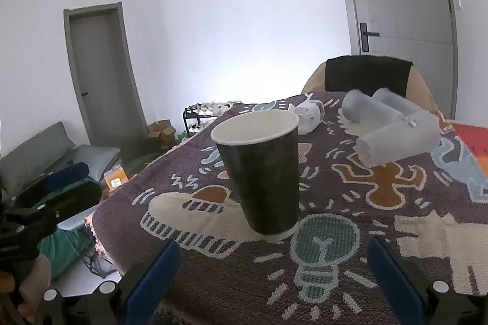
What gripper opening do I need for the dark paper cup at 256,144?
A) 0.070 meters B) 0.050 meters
A
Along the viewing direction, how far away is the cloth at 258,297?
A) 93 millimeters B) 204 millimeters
B
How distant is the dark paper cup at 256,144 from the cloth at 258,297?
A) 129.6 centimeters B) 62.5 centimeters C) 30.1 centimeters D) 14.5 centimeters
D
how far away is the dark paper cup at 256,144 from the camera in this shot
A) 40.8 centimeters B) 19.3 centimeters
B
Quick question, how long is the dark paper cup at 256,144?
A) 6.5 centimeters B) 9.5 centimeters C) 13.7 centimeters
C
